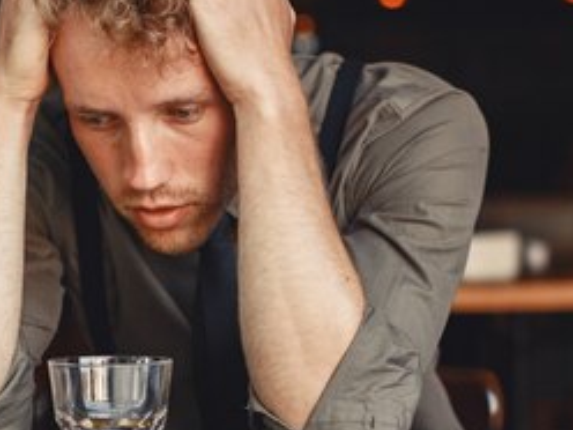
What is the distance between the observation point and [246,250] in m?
1.58

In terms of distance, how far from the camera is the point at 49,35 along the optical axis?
1674mm

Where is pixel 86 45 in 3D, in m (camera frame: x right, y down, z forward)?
(-0.20, -0.17, 1.66)

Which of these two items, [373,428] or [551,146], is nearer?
[373,428]

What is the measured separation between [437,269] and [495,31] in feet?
37.3

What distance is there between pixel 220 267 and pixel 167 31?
0.29m

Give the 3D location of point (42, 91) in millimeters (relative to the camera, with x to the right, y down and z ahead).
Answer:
(-251, -128, 1721)

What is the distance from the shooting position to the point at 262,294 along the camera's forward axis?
1542 millimetres

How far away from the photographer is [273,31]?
1660 millimetres

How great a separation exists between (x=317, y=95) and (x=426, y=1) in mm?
10771

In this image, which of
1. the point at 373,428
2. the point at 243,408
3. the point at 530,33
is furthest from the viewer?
the point at 530,33

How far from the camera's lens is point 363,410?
4.95ft

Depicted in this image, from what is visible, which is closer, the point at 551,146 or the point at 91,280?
the point at 91,280

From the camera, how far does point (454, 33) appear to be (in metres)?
12.9

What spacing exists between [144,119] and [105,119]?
0.05m

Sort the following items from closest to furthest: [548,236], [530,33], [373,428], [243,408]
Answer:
[373,428] < [243,408] < [548,236] < [530,33]

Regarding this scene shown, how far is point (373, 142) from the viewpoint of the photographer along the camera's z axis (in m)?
1.85

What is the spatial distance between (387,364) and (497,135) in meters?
11.5

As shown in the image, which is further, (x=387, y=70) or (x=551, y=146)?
(x=551, y=146)

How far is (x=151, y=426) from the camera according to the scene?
4.52 feet

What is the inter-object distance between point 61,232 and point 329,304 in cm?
52

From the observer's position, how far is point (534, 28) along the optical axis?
1290 centimetres

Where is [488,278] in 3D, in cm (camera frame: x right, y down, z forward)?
(46, 15, 392)
